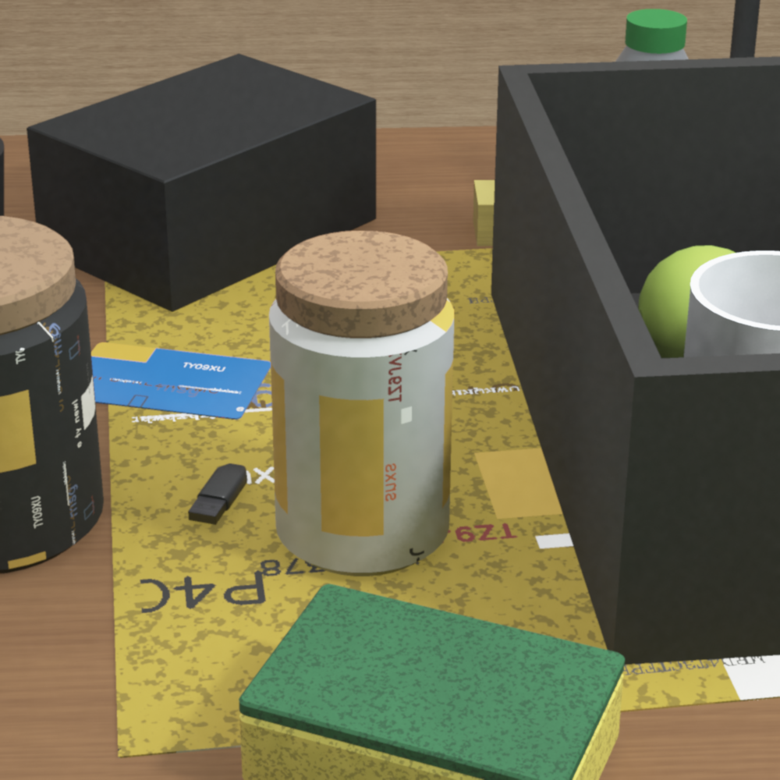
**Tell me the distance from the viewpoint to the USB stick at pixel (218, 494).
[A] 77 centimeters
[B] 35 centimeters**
[A]

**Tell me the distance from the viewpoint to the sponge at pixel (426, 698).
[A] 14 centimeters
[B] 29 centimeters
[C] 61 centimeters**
[C]

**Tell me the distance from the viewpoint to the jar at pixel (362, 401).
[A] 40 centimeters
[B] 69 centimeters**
[B]

